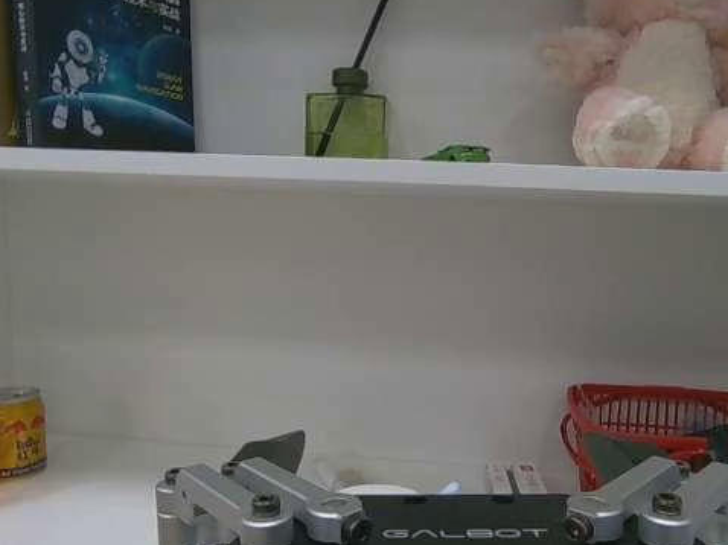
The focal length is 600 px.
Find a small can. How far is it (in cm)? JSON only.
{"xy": [22, 431], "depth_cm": 64.4}
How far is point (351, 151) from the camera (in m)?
0.657
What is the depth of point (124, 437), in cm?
78.4
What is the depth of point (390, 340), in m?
0.735
